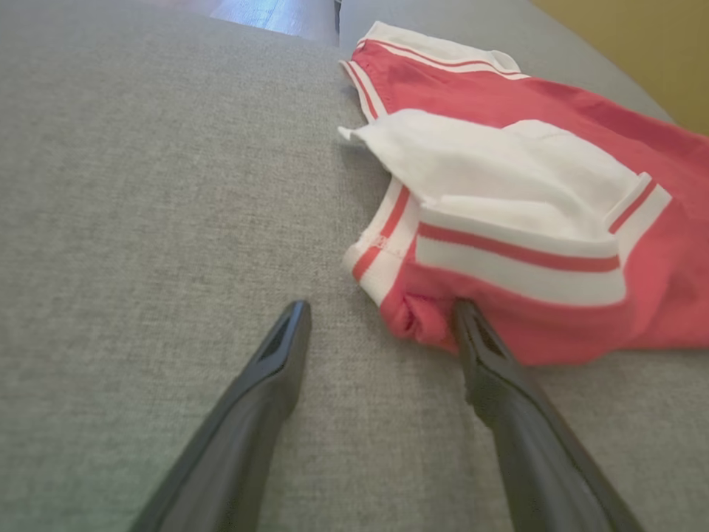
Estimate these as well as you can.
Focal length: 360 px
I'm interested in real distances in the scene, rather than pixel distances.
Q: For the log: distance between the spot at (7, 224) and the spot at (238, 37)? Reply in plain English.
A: Best guess: 18.2 centimetres.
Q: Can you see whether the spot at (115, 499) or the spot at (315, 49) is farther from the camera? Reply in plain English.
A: The spot at (315, 49) is further away.
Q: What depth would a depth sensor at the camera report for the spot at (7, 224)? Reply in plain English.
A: 9.9 centimetres, roughly.
